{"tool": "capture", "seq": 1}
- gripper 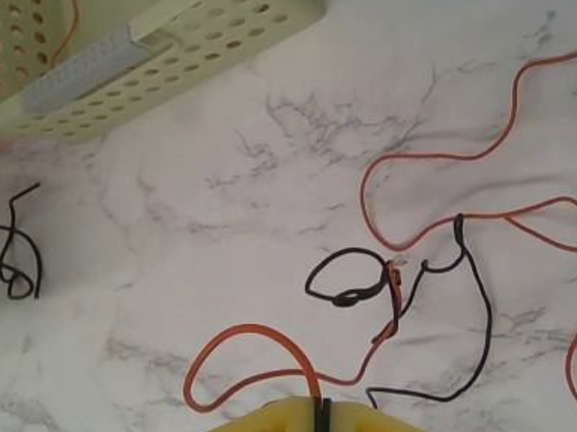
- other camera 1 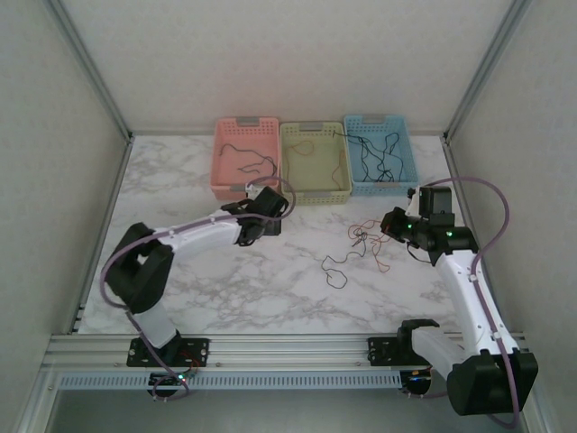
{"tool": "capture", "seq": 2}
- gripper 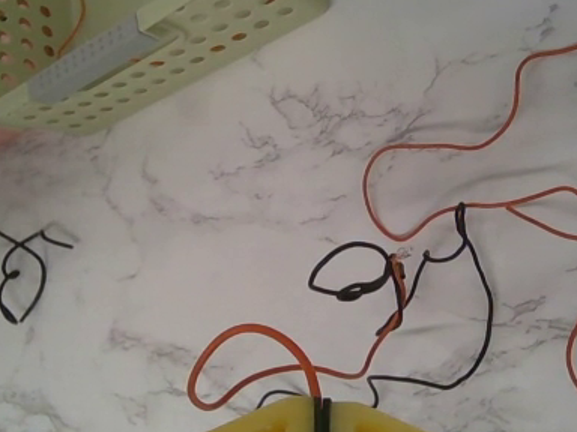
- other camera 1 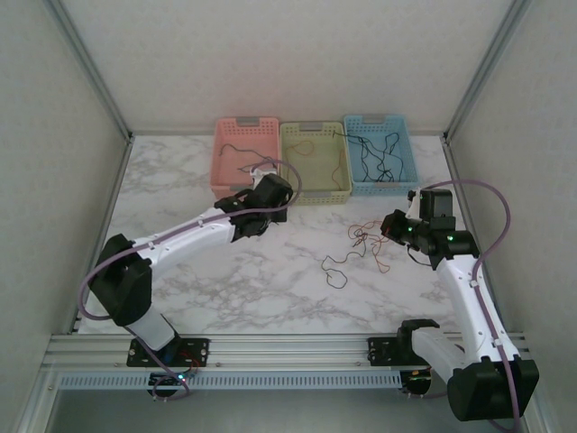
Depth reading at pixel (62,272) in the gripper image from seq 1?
40.1cm.

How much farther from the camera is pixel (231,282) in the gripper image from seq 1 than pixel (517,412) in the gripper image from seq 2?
8.4cm.

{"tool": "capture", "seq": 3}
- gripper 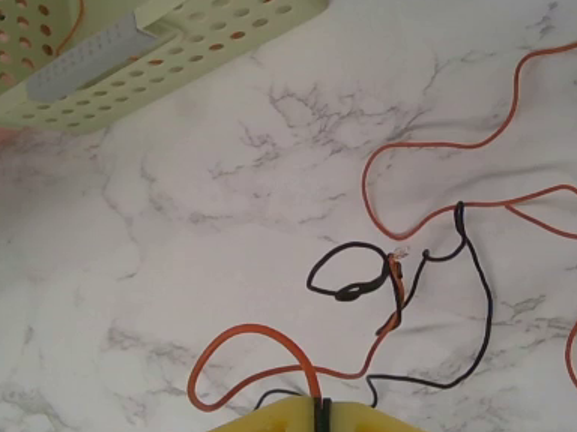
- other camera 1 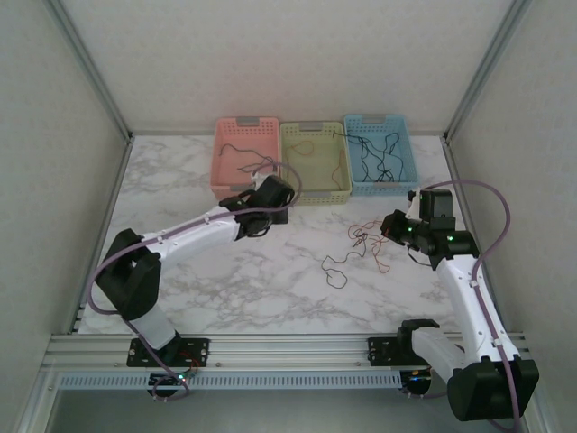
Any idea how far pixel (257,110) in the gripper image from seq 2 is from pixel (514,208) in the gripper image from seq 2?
14.8cm.

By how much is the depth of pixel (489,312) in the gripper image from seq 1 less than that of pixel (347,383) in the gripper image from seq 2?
3.7cm.

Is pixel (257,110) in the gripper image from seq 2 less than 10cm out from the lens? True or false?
False.

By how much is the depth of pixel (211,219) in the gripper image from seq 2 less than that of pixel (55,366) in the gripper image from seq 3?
6.4cm.

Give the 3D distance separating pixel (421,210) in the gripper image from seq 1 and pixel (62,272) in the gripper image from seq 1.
25.3cm.

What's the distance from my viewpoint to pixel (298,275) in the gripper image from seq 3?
30.1cm.

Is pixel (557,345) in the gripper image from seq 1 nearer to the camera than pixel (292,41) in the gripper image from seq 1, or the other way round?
Pixel (557,345) in the gripper image from seq 1.

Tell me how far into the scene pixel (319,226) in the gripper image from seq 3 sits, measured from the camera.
29.7cm.

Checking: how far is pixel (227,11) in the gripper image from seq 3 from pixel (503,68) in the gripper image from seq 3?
12.9cm.

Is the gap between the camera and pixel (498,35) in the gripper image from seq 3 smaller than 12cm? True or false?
False.

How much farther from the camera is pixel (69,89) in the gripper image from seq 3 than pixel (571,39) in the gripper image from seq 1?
6.2cm.

